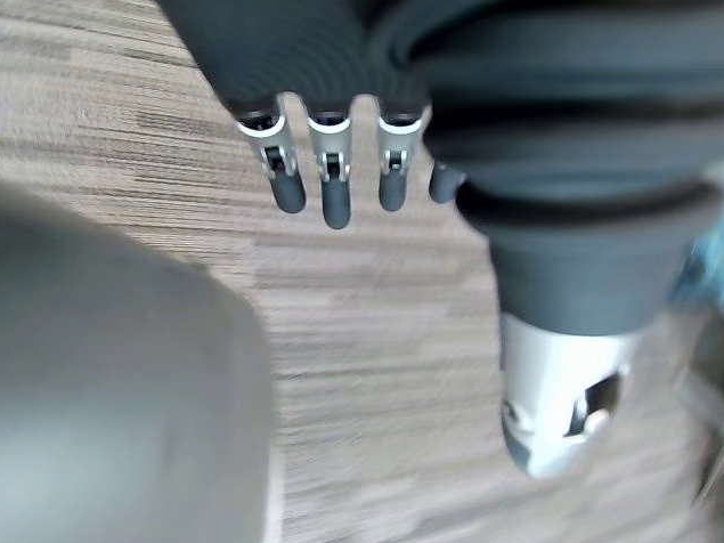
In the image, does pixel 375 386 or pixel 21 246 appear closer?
pixel 21 246

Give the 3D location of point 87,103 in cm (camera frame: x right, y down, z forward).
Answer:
(-41.4, -25.3, 53.7)

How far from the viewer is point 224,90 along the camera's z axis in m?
0.084

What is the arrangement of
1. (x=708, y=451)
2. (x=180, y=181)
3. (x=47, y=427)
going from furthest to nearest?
(x=708, y=451) → (x=180, y=181) → (x=47, y=427)

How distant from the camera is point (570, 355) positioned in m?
0.060

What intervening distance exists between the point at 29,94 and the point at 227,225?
0.322 m

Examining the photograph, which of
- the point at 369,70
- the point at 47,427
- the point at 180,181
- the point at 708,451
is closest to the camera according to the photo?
the point at 369,70

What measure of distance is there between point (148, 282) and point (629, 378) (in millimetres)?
1105

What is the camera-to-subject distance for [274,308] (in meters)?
0.575

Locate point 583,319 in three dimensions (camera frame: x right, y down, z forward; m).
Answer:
(0.034, 0.007, 0.052)

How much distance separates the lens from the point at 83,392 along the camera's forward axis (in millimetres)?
139

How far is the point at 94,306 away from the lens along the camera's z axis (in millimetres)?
153

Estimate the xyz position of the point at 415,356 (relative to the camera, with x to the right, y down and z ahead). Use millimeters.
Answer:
(104, 163, 654)

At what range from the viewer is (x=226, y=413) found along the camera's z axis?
17.0cm

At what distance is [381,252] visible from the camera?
67.0 cm

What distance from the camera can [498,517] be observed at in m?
0.656

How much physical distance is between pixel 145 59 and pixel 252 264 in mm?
374

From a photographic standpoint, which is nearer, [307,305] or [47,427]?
[47,427]

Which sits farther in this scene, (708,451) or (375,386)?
(708,451)

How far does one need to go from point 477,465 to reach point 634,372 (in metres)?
0.557

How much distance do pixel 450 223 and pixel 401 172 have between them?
605 mm

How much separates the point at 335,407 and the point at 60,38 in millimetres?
722

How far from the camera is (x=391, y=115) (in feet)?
0.436
